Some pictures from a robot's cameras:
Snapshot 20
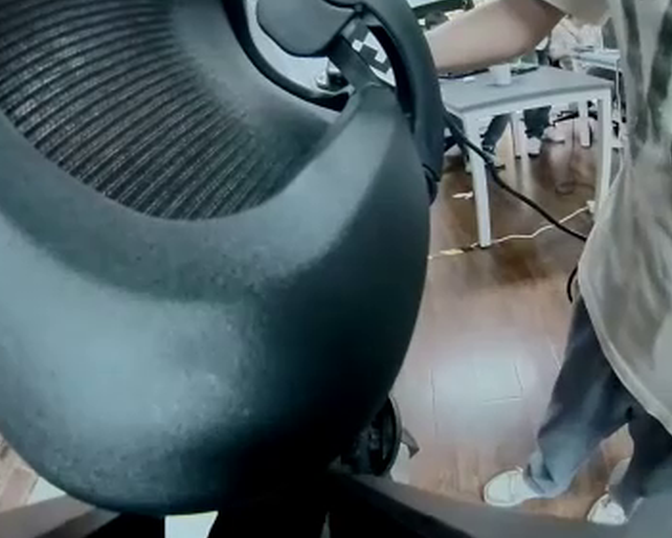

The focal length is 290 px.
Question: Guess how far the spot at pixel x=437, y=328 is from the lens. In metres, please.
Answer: ~1.34 m

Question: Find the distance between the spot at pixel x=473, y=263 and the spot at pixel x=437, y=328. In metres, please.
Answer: ~0.47 m

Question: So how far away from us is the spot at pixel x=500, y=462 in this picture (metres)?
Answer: ~0.81 m

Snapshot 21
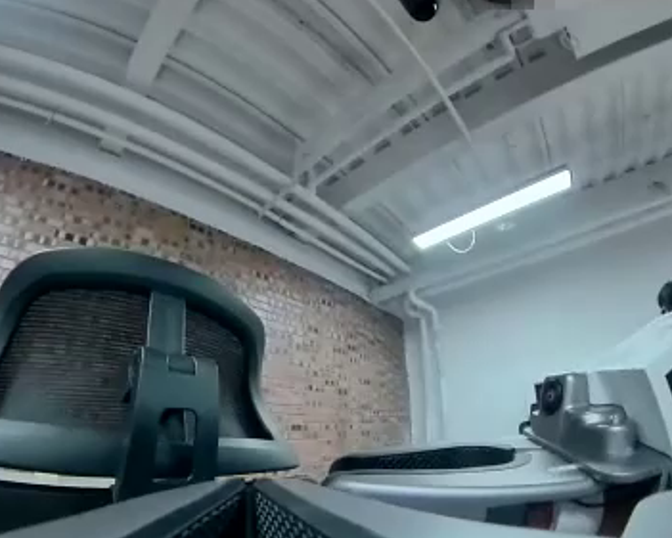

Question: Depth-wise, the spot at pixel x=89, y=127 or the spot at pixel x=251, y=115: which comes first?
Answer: The spot at pixel x=89, y=127

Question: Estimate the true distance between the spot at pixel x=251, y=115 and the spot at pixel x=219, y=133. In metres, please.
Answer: ~0.26 m

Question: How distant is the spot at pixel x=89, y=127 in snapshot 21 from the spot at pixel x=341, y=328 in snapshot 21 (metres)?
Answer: ~2.42 m

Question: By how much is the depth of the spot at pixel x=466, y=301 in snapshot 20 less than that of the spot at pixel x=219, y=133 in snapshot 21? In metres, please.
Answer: 0.49 m

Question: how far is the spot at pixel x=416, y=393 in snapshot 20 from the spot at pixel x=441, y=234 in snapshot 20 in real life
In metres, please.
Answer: ~1.09 m

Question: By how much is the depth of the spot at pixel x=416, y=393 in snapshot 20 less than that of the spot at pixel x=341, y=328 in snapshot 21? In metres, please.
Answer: 1.53 m

